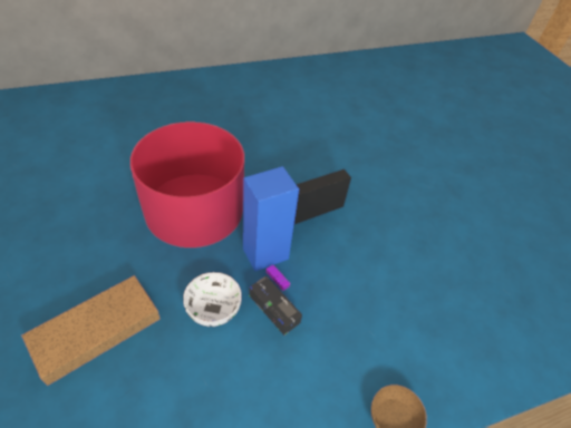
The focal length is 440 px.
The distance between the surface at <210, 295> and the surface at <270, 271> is 11.9 centimetres.
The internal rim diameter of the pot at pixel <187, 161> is 20.2 centimetres.
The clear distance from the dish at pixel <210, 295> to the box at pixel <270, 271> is 7.2 centimetres.
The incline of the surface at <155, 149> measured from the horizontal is 90°.
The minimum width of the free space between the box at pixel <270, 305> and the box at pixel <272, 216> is 3.4 centimetres.
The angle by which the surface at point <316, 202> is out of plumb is 0°.
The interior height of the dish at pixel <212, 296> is 3.2 centimetres.
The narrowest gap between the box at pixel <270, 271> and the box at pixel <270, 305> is 1.7 centimetres.
